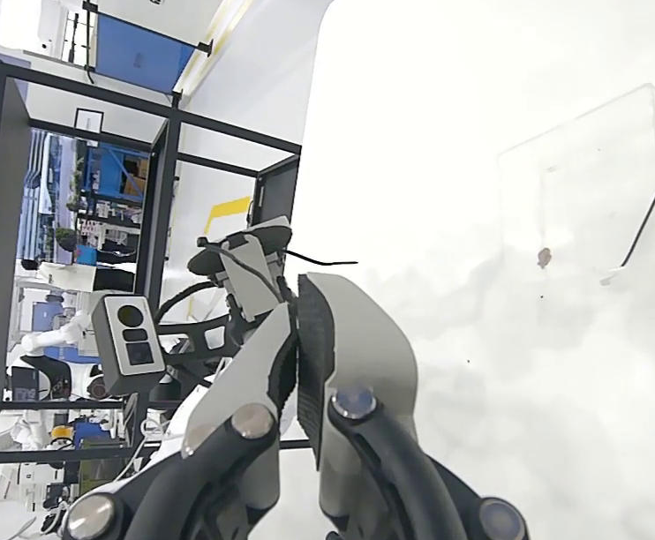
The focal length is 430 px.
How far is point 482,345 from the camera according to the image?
32.9cm

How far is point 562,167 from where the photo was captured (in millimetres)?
288

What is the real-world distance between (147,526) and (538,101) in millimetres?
346

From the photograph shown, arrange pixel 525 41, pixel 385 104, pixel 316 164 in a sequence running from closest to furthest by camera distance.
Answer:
pixel 525 41 → pixel 385 104 → pixel 316 164

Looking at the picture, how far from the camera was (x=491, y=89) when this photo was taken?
13.79 inches

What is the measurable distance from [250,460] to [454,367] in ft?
0.99

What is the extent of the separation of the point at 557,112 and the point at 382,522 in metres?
0.31

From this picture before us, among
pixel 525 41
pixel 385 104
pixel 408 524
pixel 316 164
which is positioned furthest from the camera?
pixel 316 164

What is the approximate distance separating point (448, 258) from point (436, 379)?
105mm

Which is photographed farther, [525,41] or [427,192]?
[427,192]

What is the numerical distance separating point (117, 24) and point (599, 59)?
4084 mm

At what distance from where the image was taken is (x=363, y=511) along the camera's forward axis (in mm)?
78

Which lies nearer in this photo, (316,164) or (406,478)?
(406,478)

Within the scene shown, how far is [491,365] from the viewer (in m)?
0.32

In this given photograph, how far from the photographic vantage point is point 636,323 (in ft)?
0.78

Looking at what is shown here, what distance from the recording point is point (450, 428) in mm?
344

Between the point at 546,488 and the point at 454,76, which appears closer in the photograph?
the point at 546,488

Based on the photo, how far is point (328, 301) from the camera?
0.10 meters

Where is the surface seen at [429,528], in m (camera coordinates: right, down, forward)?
(0.015, 0.039, 0.063)

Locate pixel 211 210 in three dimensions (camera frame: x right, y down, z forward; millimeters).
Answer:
(-871, -411, 3105)

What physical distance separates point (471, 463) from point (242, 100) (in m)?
2.92

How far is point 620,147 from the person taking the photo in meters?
0.26

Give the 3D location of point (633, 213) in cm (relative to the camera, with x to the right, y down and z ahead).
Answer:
(17.7, -3.1, 24.5)
